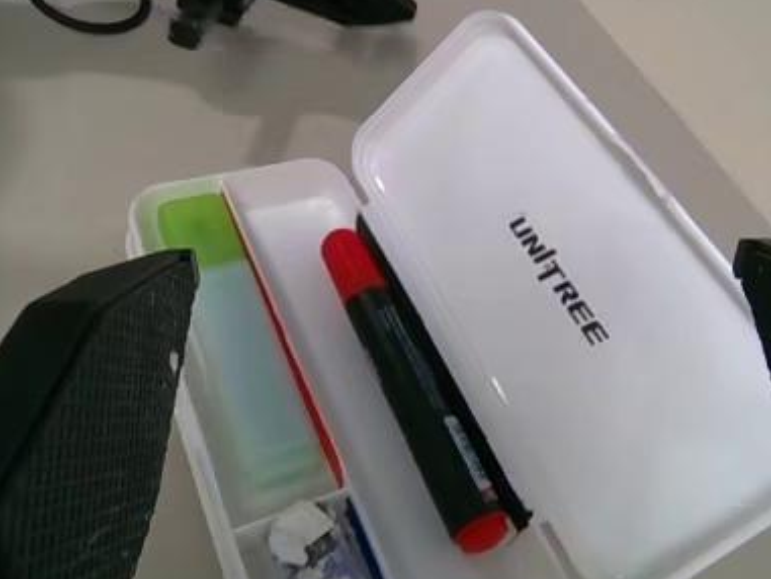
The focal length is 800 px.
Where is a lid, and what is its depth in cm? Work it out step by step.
Pixel: (589, 322)
Edges: (432, 57), (727, 550)
Size in pixels = √((727 - 432)² + (550 - 57)²) = 575 px
Physical size ≈ 19.7 cm
Depth = focal length × physical size / size in pixels = 800 × 19.7 / 575 = 27.4 cm
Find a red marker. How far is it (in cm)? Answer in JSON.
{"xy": [460, 486], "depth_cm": 23.8}
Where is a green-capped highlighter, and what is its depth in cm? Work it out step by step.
Pixel: (276, 444)
Edges: (204, 360), (277, 338)
Size in pixels = √((277 - 204)² + (360 - 338)²) = 76 px
Physical size ≈ 2.5 cm
Depth = focal length × physical size / size in pixels = 800 × 2.5 / 76 = 26.3 cm
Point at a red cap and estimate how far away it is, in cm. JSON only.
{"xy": [351, 268], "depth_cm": 28.7}
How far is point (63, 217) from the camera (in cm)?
30.9
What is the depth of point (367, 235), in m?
0.308
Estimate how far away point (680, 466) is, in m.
0.226
